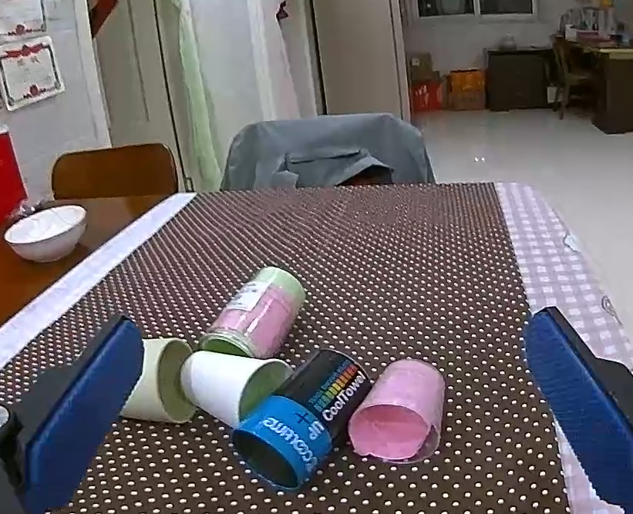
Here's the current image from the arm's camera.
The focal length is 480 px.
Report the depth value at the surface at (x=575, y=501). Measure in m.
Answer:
0.271 m
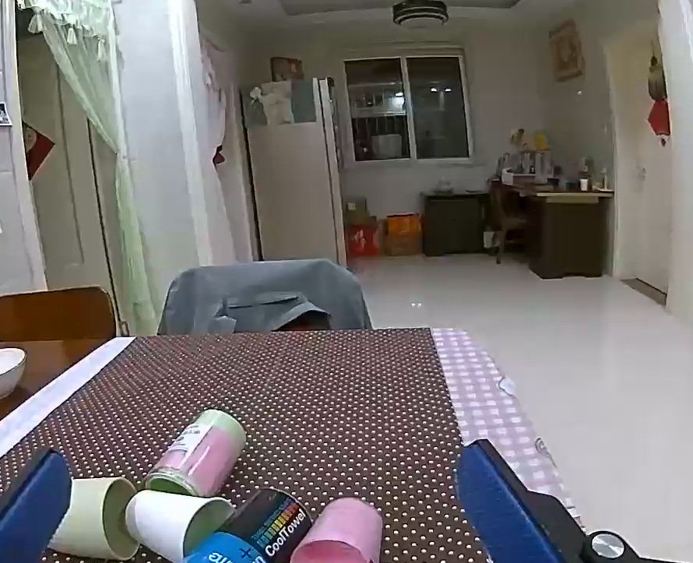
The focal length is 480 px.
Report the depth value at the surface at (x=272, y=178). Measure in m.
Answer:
3.934 m
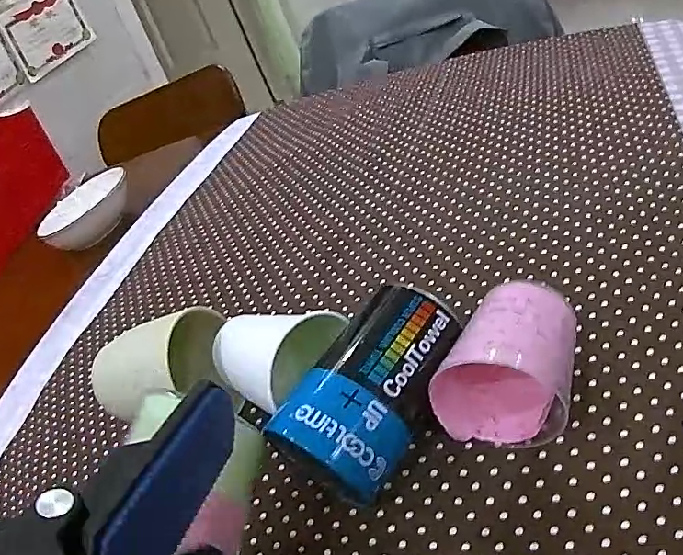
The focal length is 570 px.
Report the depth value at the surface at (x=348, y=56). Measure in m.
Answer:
1.031 m
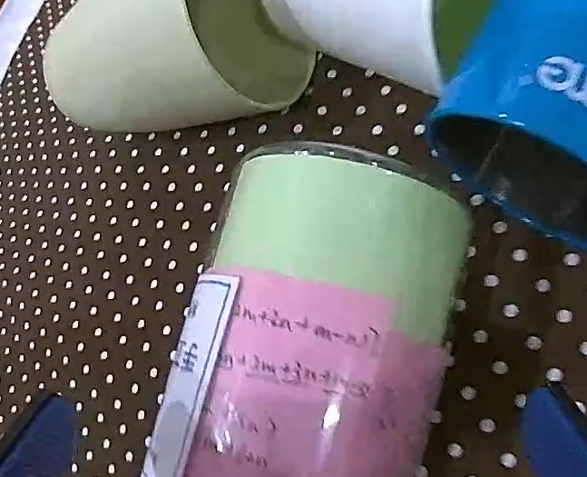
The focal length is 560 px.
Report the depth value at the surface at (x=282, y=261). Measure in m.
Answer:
0.122 m
